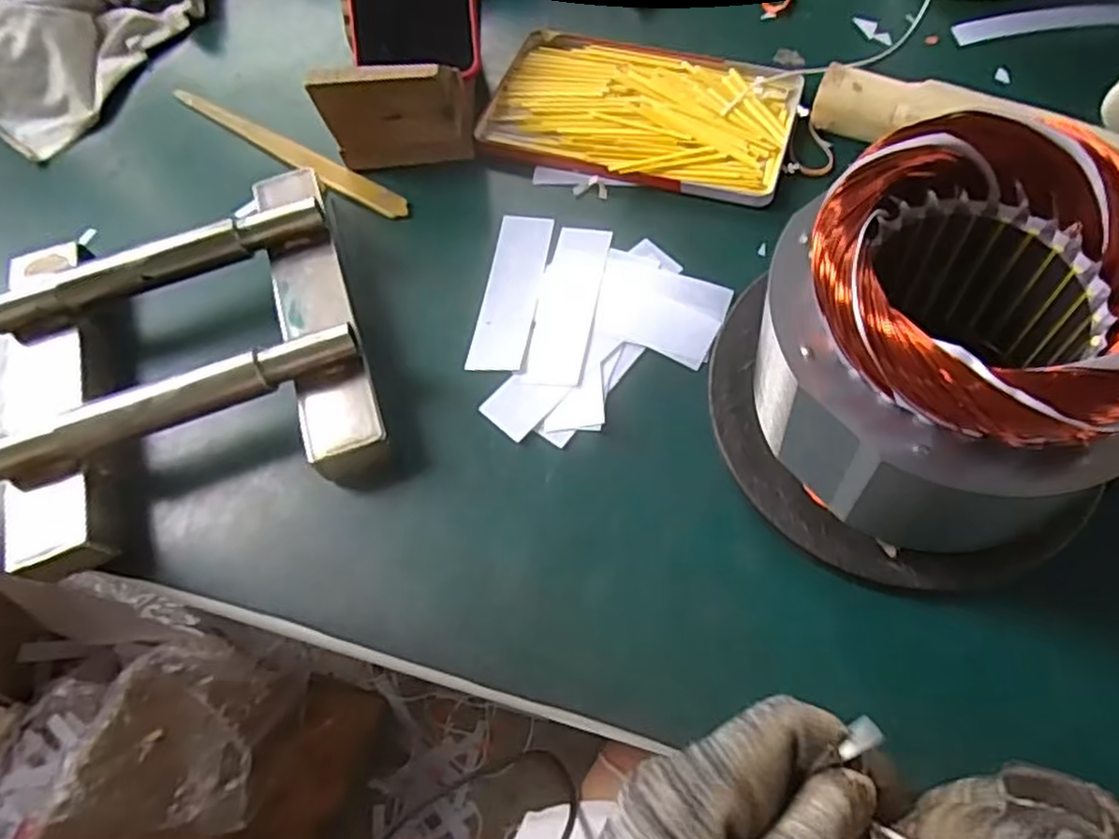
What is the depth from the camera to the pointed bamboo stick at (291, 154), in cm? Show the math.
Opposite edges: (174, 95), (409, 215)
Actual size parallel to the image plane ≈ 17.7 cm
Size in pixels = √((409 − 174)² + (215 − 95)²) = 264 px
Focal length ≈ 710 px
Distance = focal length × actual size ÷ size in pixels = 710 × 17.7 ÷ 264 = 47.6 cm
